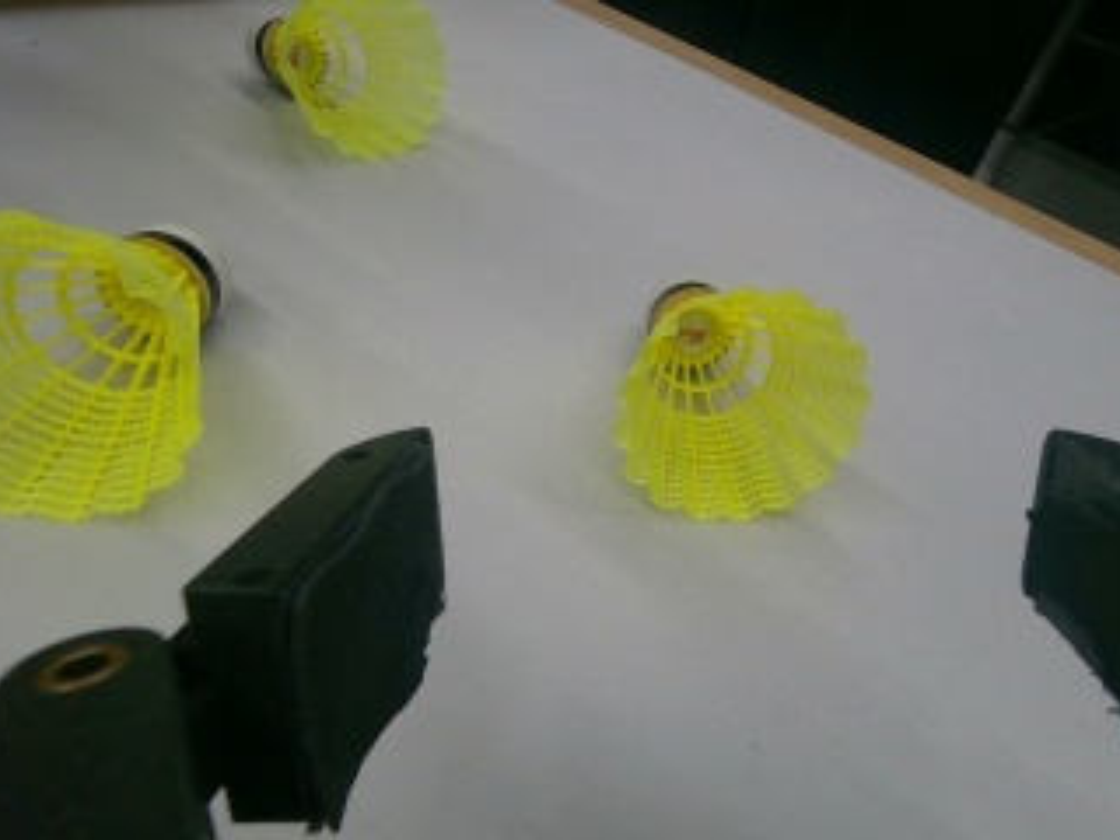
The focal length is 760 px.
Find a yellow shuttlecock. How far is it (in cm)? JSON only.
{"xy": [68, 306], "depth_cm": 17.9}
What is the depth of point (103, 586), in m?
0.148
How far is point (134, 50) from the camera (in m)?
0.311
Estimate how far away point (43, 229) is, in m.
0.148
